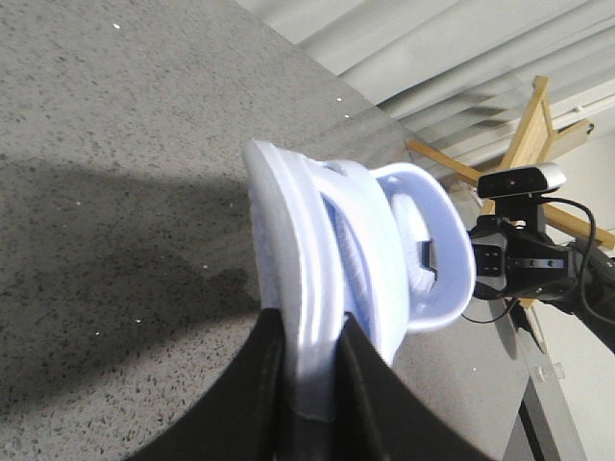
Is it the spot at 509,414 or the spot at 478,138 that's farther from the camera?
The spot at 478,138.
How far would I have to move to get from the spot at 383,368 to the spot at 509,414 in a straight line in inches?
Approx. 40.6 inches.
Find the depth of the spot at 252,295. In inches, please.
Approx. 14.0 inches.
Could you figure out which of the spot at 383,368 and the spot at 417,369 is farther away?
The spot at 417,369.
Need depth of the spot at 202,267 from the camera. In inches, please.
Approx. 12.6 inches.
How far is the spot at 421,187 from where the picture was taken in inches?
Approx. 9.9 inches.
If you stretched a string from the spot at 252,295 straight to the spot at 202,267, how long would it be in inches?
Approx. 2.1 inches.
